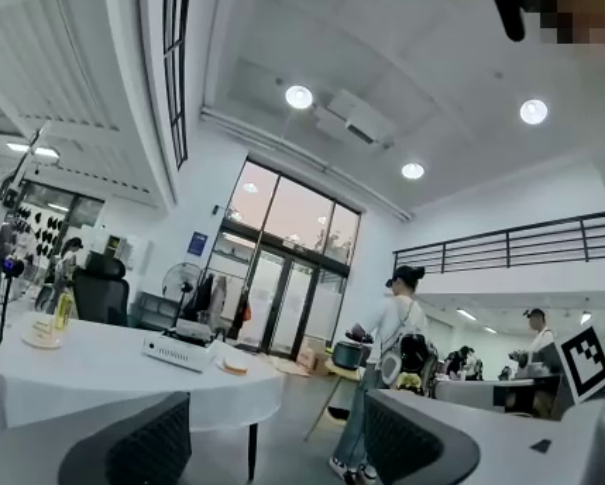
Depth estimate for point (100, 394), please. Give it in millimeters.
Around 302 millimeters

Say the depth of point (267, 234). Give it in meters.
Around 5.042 meters

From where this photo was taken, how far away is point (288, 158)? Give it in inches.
Around 213.8 inches

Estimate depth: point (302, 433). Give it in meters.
Around 1.510 meters

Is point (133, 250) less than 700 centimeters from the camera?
Yes

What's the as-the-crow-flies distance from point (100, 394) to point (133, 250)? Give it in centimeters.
Around 390.3 centimeters

